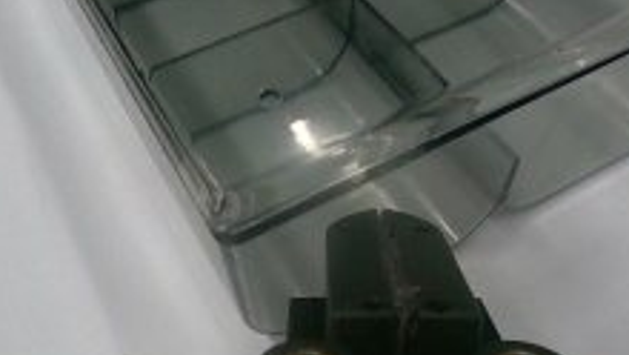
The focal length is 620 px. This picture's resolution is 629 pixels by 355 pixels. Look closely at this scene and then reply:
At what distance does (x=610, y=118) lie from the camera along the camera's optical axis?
0.13 meters

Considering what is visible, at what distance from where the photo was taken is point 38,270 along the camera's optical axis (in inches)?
5.56

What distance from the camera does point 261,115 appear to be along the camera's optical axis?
166 millimetres

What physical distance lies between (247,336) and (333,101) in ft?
0.23

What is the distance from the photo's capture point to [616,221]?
5.68 inches

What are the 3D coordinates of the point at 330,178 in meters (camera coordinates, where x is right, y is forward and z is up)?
(0.002, 0.096, 0.000)

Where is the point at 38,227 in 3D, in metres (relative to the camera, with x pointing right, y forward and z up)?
(-0.066, 0.149, -0.012)

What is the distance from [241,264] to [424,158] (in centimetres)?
3.5

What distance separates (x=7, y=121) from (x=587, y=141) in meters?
0.15

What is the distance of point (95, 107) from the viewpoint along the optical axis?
0.17 m

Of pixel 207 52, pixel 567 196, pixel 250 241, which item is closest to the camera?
pixel 250 241

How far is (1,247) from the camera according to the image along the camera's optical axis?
0.15m

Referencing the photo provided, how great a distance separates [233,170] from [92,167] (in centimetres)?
3.7

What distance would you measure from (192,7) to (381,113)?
7.1cm

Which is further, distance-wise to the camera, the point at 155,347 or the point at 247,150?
the point at 247,150

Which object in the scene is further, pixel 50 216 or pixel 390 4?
pixel 390 4

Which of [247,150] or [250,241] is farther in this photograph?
[247,150]

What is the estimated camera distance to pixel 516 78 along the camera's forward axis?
10.9 cm

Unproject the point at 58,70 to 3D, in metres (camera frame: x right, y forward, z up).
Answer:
(-0.073, 0.181, 0.030)

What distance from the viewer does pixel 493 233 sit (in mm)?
143

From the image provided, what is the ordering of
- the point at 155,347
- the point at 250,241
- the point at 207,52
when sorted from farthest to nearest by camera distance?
the point at 207,52, the point at 155,347, the point at 250,241

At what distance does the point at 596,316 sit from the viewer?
0.13 meters

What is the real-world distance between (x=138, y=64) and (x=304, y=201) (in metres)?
0.04
